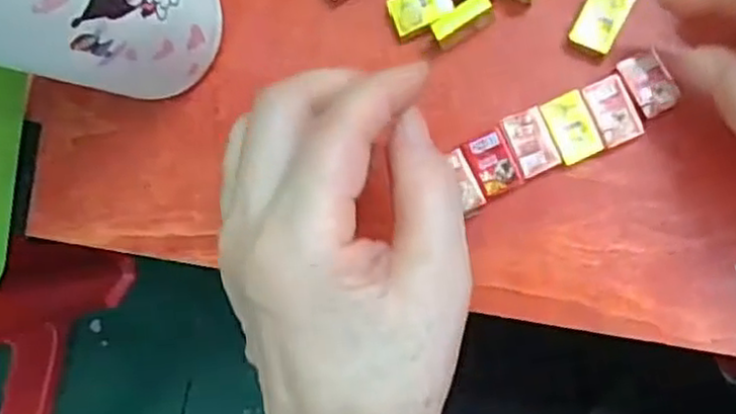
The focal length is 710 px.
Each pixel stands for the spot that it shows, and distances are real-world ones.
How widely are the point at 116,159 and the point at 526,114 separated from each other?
18.0cm

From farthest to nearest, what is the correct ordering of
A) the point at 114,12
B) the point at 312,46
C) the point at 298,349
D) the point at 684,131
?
the point at 312,46 > the point at 684,131 > the point at 114,12 > the point at 298,349

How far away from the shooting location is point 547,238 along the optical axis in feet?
0.927

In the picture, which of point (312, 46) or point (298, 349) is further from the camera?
point (312, 46)

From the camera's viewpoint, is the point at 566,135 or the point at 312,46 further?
the point at 312,46

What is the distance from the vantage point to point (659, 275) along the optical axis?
10.78 inches

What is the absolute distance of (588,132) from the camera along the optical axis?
0.273m

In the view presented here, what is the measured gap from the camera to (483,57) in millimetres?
290

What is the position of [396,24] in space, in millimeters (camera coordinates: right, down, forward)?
(12, -74, 290)

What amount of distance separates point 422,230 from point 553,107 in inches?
3.76

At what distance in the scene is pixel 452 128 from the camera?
0.953 feet

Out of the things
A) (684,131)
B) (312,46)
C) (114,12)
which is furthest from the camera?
(312,46)

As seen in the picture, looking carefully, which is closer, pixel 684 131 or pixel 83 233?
pixel 684 131

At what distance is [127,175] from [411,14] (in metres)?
0.144

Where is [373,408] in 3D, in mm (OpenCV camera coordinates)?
(2, 56, 203)

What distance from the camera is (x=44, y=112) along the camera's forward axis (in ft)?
1.083

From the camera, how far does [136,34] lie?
0.252 meters

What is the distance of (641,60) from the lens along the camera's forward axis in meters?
0.271

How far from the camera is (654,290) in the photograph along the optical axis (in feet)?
0.898

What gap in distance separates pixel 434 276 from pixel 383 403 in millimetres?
39

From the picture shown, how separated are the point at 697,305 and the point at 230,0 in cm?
22.9

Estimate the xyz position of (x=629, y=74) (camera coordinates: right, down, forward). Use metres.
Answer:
(0.102, -0.052, 0.270)

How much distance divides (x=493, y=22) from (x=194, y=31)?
0.392 feet
